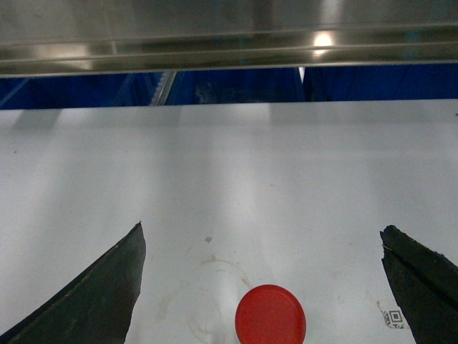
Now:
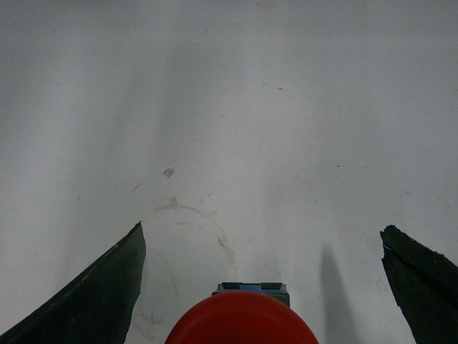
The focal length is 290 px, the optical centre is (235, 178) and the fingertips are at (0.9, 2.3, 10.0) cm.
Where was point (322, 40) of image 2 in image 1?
[294, 154]
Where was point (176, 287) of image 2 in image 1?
[219, 310]
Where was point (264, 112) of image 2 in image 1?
[264, 200]
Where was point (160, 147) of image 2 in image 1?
[201, 224]
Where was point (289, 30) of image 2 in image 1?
[273, 149]
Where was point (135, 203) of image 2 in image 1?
[189, 260]
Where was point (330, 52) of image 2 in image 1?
[299, 162]
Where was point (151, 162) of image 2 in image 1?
[196, 233]
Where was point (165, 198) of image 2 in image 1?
[207, 255]
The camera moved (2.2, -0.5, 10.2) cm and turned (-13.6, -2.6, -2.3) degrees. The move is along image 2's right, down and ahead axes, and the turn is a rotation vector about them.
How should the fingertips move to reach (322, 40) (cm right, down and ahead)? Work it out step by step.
In image 1: (294, 154)
Lens distortion: small
Corrected for the turn = (294, 154) rotated by (13.6, 2.6, 2.3) degrees = (314, 84)
Disparity in y = 84 − 40 = 44 px
Pixels from centre = 84 − 178 = -94 px
Depth = (focal length × move down − pixels from centre × move ahead) / disparity = (290 × (-0.5) − (-94) × 10.2) / 44 = (-145 − (-958.8)) / 44 = 813.8 / 44 = 18.5 cm
Right of the camera = (x − centre x) × depth / focal length = (322 − 235) × 18.5 / 290 = 5.5 cm
Down from the camera = (y − centre y) × depth / focal length = (40 − 178) × 18.5 / 290 = -8.8 cm
From the fingertips = (right, down, depth) − fingertips = (5.5, -8.8, 18.5) − (0.9, 2.3, 10.0) = (4.6, -11.1, 8.5) cm
Is that point where the fingertips would close? no
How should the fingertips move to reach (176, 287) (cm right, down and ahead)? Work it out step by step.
In image 1: (219, 310)
Lens distortion: small
Corrected for the turn = (219, 310) rotated by (13.6, 2.6, 2.3) degrees = (229, 233)
Disparity in y = 233 − 287 = -54 px
Pixels from centre = 233 − 178 = 55 px
Depth = (focal length × move down − pixels from centre × move ahead) / disparity = (290 × (-0.5) − 55 × 10.2) / (-54) = (-145 − 561) / (-54) = -706 / (-54) = 13.1 cm
Right of the camera = (x − centre x) × depth / focal length = (176 − 235) × 13.1 / 290 = -2.7 cm
Down from the camera = (y − centre y) × depth / focal length = (287 − 178) × 13.1 / 290 = 4.9 cm
From the fingertips = (right, down, depth) − fingertips = (-2.7, 4.9, 13.1) − (0.9, 2.3, 10.0) = (-3.6, 2.6, 3.1) cm
Is that point where the fingertips would close? no
